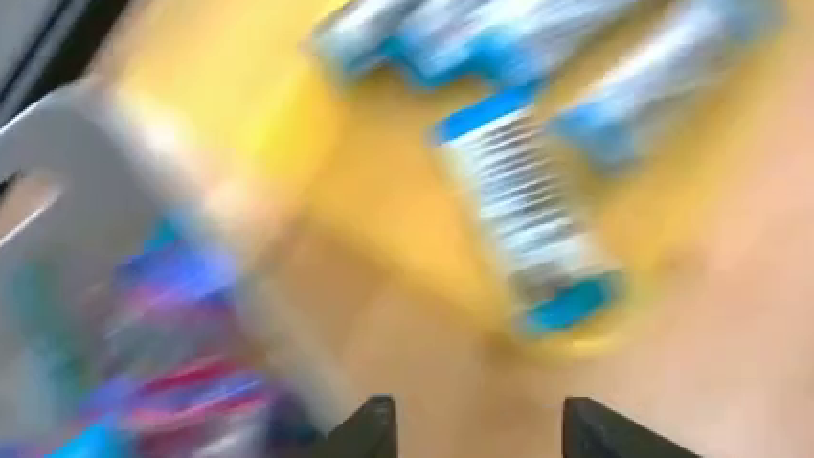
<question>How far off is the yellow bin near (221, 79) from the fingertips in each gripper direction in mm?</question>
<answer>100 left, 60 up, 191 forward</answer>
